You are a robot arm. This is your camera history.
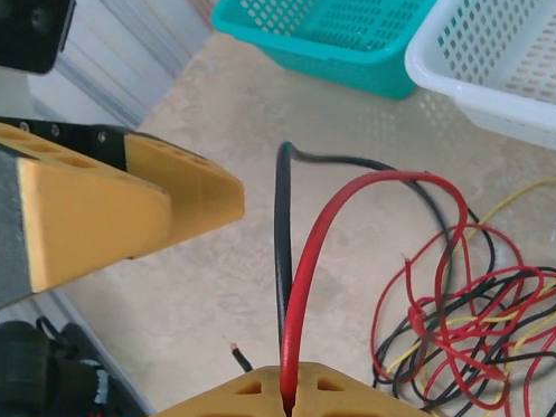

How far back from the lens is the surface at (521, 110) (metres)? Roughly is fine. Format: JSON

{"value_m": 0.29}

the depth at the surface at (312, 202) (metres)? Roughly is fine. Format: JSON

{"value_m": 0.47}

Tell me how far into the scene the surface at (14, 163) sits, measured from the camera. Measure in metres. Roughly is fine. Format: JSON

{"value_m": 0.11}

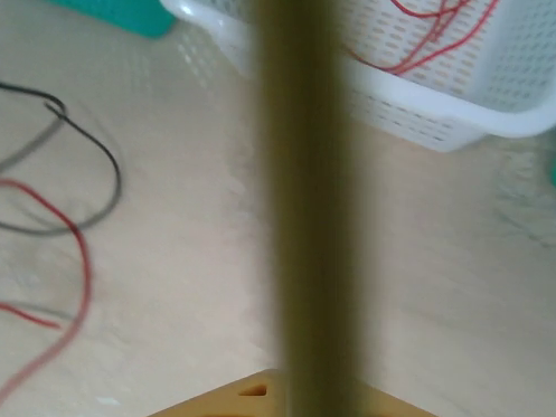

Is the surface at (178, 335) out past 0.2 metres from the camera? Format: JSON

{"value": true}

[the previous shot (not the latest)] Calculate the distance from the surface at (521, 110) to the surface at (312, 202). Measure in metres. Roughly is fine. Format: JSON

{"value_m": 0.23}

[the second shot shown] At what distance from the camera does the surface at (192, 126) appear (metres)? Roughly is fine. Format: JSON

{"value_m": 0.36}

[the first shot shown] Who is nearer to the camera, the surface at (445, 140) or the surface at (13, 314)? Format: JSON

{"value": "surface at (445, 140)"}

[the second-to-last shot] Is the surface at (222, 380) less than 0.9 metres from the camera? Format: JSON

{"value": true}

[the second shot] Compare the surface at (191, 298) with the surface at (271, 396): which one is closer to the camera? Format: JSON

{"value": "surface at (271, 396)"}

